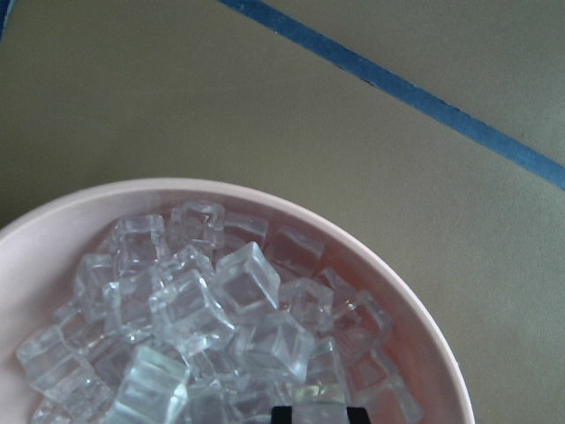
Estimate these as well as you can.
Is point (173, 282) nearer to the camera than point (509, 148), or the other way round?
Point (173, 282).
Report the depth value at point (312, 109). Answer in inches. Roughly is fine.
9 inches.
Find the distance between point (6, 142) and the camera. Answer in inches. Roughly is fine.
9 inches.
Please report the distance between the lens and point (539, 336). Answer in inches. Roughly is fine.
9 inches.
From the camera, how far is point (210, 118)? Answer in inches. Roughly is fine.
9 inches.
